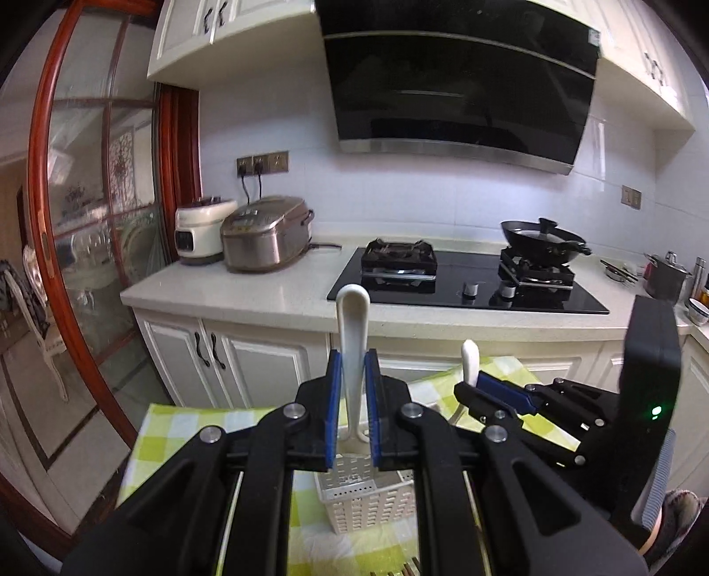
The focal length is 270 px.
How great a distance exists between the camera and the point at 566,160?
697 millimetres

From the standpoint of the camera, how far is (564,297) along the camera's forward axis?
60.8cm

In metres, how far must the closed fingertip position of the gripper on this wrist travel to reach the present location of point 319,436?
0.061

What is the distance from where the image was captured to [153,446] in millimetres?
325

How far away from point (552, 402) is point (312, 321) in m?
0.500

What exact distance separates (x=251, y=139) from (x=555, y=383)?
1.261 meters

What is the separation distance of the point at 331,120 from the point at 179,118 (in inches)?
30.69

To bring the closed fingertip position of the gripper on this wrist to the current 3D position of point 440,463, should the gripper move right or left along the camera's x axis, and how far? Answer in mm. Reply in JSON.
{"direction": "right", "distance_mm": 21}

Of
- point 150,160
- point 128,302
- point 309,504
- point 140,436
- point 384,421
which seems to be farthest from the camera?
point 150,160

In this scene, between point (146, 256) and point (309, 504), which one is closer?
point (309, 504)

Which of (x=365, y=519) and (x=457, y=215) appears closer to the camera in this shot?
(x=365, y=519)

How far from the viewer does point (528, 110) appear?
0.603 meters

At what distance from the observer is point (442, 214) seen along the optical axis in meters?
1.007

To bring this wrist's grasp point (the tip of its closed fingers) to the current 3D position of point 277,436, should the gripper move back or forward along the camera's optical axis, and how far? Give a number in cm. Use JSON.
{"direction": "back", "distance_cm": 6.6}

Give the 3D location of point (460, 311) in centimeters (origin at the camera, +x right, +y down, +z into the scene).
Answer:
(23.7, 4.3, 57.5)

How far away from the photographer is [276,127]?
96.1 cm

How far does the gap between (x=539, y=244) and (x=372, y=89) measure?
674mm

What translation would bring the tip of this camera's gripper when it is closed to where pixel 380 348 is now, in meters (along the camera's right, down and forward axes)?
(0.062, 0.094, 0.479)

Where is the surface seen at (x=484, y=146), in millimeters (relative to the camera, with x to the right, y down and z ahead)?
(451, -502, 771)

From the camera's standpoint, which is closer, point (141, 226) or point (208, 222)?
point (208, 222)

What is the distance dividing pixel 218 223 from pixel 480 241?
40.06 inches

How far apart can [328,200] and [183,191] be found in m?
0.737

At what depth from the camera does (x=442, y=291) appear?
66.1 cm

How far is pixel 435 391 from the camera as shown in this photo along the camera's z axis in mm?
483

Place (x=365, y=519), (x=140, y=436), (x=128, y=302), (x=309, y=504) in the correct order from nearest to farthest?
(x=365, y=519) < (x=309, y=504) < (x=140, y=436) < (x=128, y=302)

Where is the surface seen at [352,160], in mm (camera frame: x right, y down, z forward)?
(-6, -512, 979)

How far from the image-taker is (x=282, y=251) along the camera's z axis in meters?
0.829
